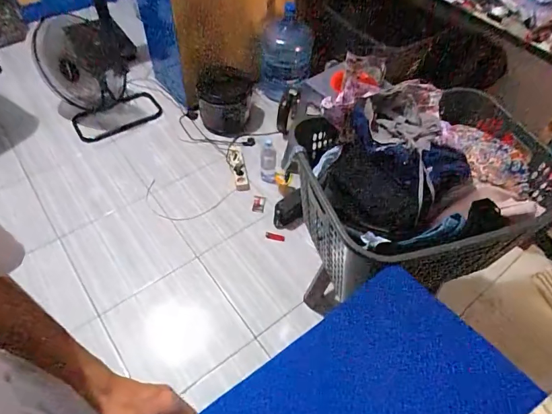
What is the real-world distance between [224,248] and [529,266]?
1.28 meters

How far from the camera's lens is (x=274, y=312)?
4.788 feet

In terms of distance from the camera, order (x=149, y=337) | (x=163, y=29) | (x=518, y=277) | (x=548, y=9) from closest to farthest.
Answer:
1. (x=548, y=9)
2. (x=149, y=337)
3. (x=518, y=277)
4. (x=163, y=29)

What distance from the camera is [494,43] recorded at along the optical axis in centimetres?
129.2

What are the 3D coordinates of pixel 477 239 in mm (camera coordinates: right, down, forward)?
(389, 63, 732)

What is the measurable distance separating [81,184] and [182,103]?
79.5cm

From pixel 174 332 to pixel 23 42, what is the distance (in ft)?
5.75

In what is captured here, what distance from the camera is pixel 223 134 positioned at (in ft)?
6.42

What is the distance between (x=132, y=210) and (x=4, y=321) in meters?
1.31

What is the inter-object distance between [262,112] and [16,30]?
144.7 cm

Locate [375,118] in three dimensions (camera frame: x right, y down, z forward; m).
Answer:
(0.227, -0.201, 0.859)

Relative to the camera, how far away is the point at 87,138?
76.86 inches

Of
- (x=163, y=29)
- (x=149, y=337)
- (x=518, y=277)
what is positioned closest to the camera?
(x=149, y=337)

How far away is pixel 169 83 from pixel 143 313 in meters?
1.36

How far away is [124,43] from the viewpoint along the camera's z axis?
7.190 ft

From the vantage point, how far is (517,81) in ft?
4.46

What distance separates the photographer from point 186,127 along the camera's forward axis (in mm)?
2021

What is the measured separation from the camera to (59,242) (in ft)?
5.18

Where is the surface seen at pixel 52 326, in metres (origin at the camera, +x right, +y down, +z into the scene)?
(-0.249, 0.132, 0.434)

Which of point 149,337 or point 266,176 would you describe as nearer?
point 149,337

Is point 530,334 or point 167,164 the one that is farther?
point 167,164

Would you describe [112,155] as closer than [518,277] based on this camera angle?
No

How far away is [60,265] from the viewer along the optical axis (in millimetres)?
1523
